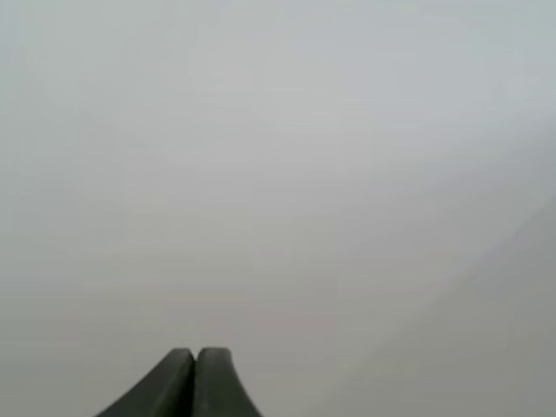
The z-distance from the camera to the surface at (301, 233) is 461 mm.
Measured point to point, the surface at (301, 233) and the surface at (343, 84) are 139 mm apart.
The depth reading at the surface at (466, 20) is 476 mm.
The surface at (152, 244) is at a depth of 453 mm.
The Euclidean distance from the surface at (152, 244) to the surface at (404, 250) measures 226 mm.
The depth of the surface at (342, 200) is 464 mm.
